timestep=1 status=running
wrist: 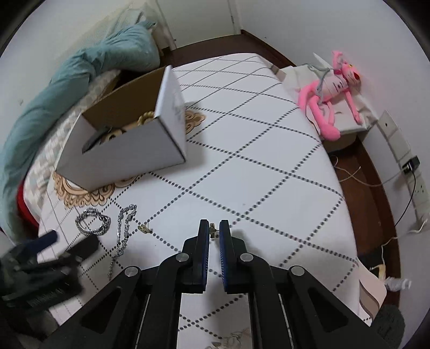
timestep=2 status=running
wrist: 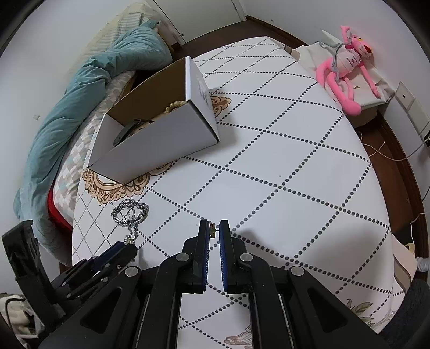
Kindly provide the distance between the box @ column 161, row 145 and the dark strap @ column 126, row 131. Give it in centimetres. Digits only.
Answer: 6.9
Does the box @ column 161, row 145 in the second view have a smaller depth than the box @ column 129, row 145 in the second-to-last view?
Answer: No
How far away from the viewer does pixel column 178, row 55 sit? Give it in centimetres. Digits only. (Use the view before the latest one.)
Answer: 141.7
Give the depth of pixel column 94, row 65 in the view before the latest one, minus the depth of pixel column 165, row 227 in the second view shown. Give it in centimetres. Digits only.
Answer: 28.9
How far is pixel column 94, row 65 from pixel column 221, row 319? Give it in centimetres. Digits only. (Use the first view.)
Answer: 94.6
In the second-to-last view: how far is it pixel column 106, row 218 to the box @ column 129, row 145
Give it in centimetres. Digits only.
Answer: 10.4
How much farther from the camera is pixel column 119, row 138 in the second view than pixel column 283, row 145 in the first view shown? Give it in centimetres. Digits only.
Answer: 2.8
